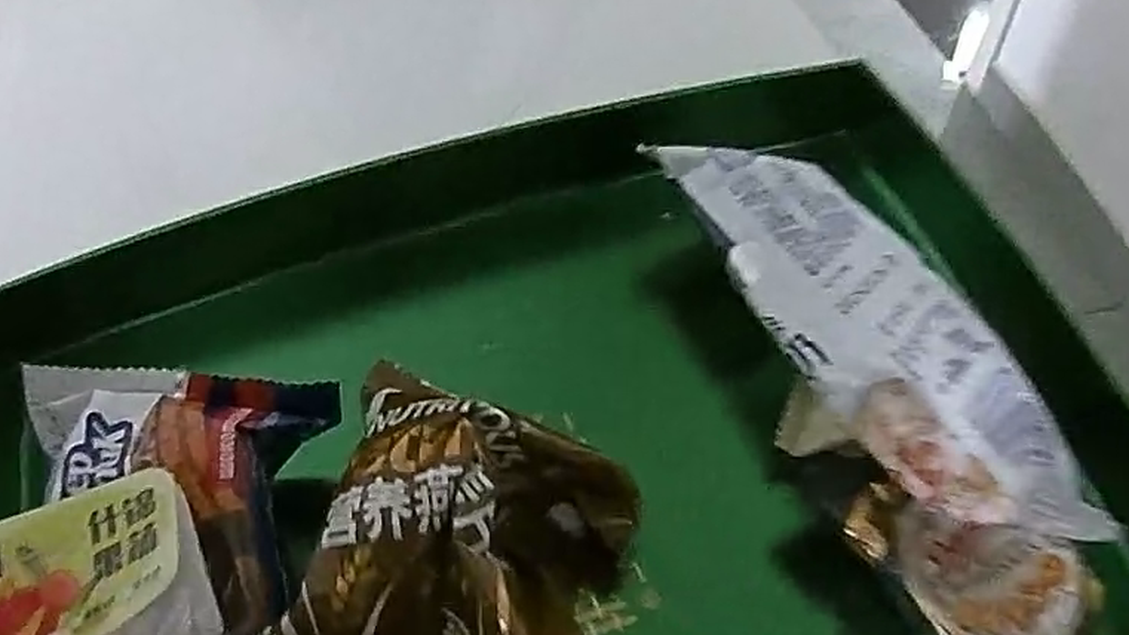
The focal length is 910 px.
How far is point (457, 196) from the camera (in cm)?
26.4
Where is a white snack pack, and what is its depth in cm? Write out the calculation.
Location: (892, 349)
Edges: (821, 399), (945, 284)
Span in pixels = sqrt((945 - 821)^2 + (399 - 284)^2) = 169 px
True span: about 4.1 cm
Distance from the camera = focal length * true span / span in pixels = 910 * 4.1 / 169 = 22.1 cm
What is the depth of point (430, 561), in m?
0.17
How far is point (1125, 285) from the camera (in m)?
1.33
